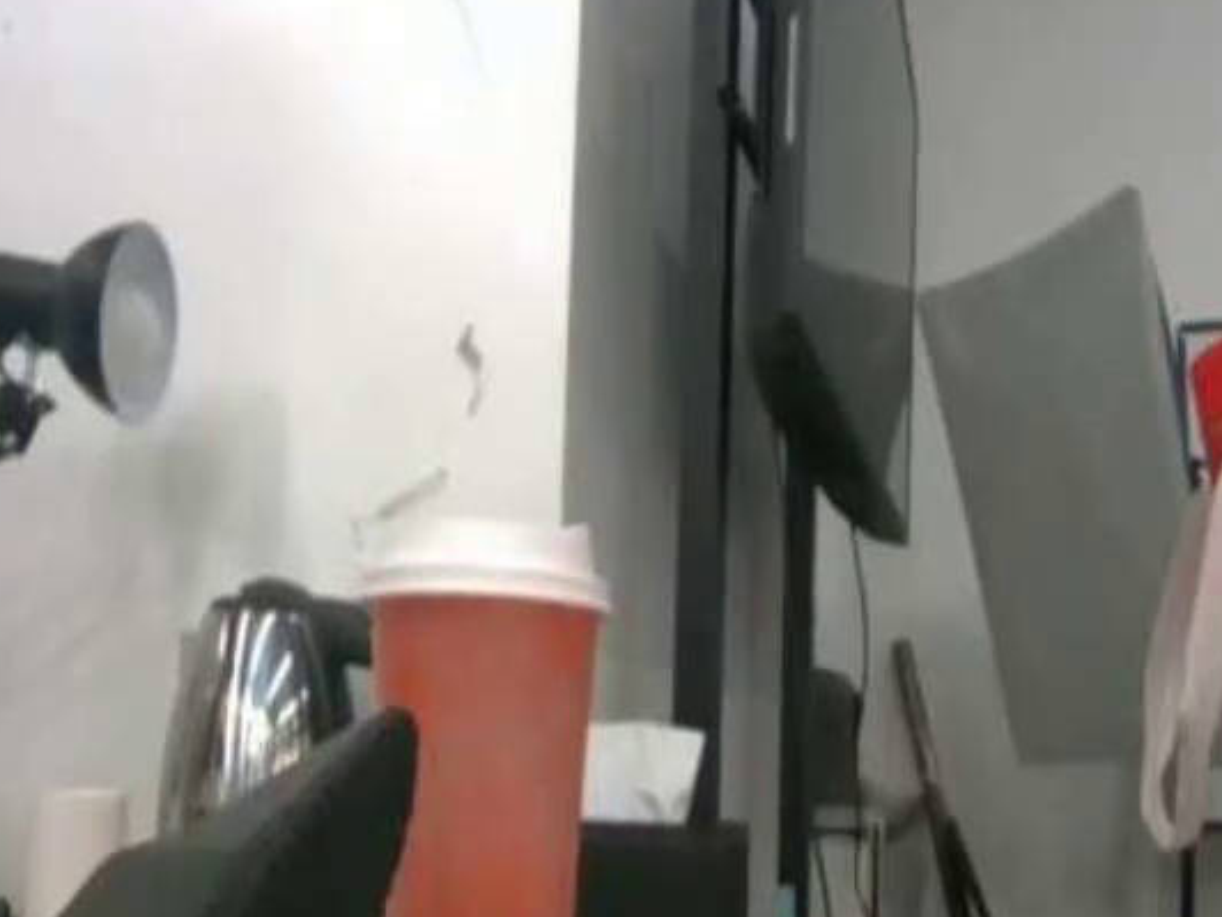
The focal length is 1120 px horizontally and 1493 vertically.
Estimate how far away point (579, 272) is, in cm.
103.0
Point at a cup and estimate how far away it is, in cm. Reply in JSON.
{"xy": [492, 610], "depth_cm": 35.7}
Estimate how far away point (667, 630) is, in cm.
126.2
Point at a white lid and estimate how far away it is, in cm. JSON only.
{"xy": [439, 552], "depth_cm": 35.8}
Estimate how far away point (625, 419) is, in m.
1.133
